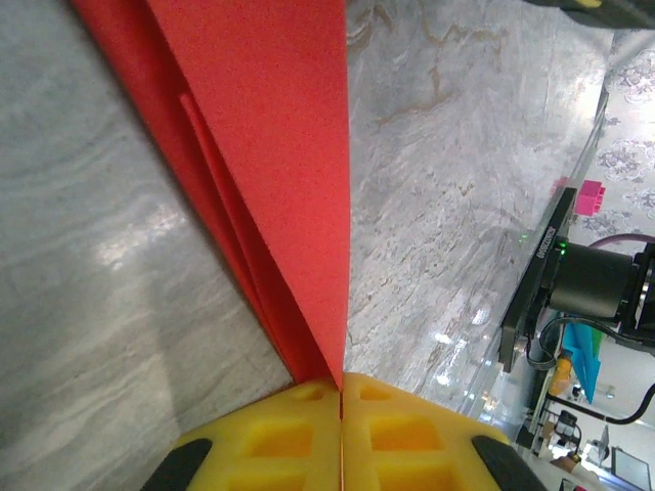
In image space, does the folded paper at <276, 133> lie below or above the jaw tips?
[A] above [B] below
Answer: A
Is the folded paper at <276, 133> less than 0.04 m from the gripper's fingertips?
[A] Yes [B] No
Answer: B
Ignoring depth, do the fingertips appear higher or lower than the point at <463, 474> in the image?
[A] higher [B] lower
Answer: A
